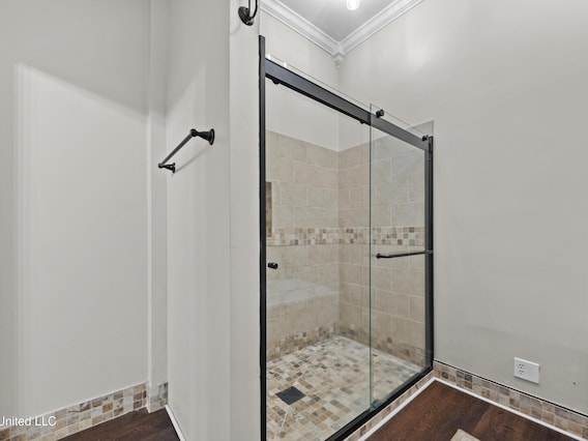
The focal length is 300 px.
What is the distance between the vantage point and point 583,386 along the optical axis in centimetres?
135

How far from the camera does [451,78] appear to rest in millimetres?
1803

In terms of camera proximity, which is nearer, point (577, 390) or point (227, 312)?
point (227, 312)

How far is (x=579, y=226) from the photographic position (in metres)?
1.36

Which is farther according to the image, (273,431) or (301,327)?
(301,327)

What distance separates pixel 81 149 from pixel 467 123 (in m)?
2.03

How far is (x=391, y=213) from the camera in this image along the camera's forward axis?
1.79m

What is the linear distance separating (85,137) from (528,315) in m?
2.34

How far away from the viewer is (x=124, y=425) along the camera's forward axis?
1.45 m

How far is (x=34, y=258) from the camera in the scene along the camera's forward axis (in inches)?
51.9

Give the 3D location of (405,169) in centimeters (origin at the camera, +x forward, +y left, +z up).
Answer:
(183, -68, 31)

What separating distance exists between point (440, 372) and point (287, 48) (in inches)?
94.6

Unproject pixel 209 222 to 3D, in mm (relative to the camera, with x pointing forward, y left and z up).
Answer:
(1130, 313, -6)

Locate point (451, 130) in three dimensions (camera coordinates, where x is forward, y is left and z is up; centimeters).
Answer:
(180, -95, 54)

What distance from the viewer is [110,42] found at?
1524 mm

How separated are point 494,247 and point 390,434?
1078 millimetres

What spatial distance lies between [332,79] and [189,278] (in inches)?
82.4

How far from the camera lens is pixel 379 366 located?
169 centimetres

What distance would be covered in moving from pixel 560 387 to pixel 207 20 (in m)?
2.23

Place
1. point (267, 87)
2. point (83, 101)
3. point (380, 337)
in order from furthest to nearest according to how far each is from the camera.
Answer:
point (380, 337), point (83, 101), point (267, 87)

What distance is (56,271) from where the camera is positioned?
53.8 inches

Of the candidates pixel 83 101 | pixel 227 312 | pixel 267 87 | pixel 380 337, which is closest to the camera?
pixel 227 312

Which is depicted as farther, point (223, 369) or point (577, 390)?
point (577, 390)
